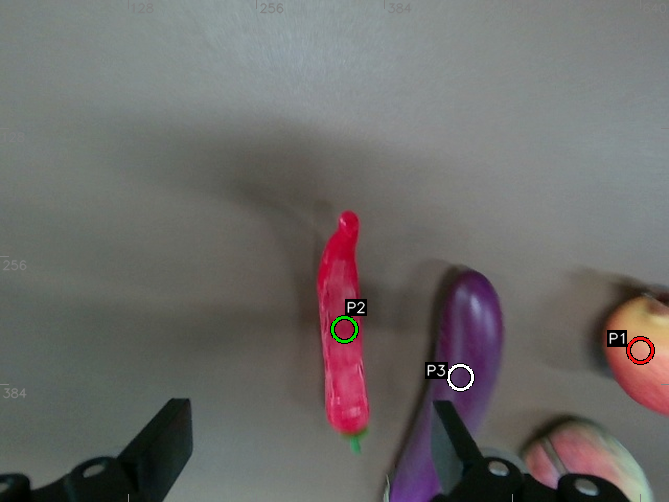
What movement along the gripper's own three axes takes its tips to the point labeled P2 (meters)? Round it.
right: 0.01 metres, up: 0.01 metres, forward: 0.08 metres
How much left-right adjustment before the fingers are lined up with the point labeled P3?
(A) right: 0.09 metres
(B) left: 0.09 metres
(A) right: 0.09 metres
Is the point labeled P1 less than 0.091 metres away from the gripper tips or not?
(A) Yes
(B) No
(B) No
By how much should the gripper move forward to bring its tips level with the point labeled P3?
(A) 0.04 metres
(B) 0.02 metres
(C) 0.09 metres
(C) 0.09 metres
